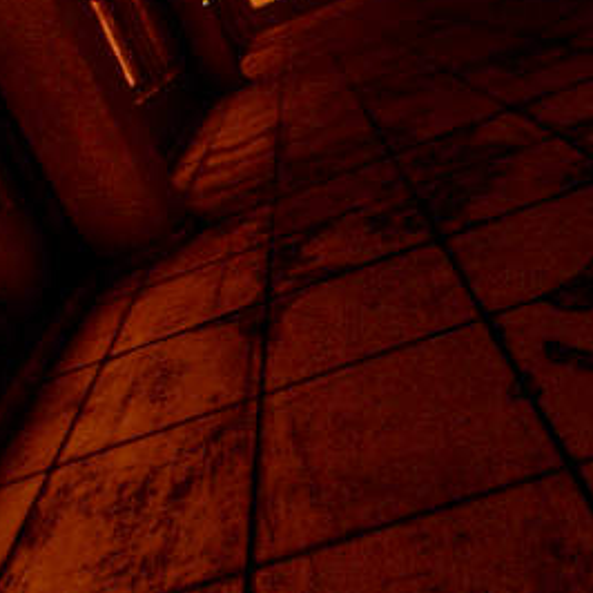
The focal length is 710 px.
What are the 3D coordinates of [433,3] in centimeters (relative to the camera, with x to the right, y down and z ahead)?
(163, -345, 838)

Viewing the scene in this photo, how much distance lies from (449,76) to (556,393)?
3.32 m

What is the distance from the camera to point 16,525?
1616 millimetres

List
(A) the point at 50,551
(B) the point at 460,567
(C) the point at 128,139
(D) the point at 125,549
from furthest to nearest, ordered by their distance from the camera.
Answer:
(C) the point at 128,139
(A) the point at 50,551
(D) the point at 125,549
(B) the point at 460,567

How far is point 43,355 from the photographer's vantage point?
2405 millimetres

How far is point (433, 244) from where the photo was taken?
83.3 inches

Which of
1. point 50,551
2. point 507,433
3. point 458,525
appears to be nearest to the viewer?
point 458,525

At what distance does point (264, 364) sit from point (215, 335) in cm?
33

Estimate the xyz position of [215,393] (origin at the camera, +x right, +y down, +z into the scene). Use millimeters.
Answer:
(-202, 246, 1808)

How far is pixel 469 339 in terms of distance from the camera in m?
1.57

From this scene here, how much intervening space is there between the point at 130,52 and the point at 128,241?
3329mm

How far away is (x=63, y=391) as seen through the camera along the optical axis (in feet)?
7.21

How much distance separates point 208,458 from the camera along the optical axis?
1555 millimetres

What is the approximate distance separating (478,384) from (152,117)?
454cm

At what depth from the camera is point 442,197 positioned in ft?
8.02

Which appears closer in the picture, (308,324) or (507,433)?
(507,433)

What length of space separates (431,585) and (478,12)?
20.2 feet

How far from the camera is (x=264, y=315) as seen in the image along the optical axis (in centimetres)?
213

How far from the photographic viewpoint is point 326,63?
7.05 meters

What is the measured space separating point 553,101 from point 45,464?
7.89 feet

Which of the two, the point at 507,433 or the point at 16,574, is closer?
the point at 507,433

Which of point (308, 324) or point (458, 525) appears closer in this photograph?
point (458, 525)

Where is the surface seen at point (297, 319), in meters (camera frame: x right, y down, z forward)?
(0.01, 0.07, 2.01)
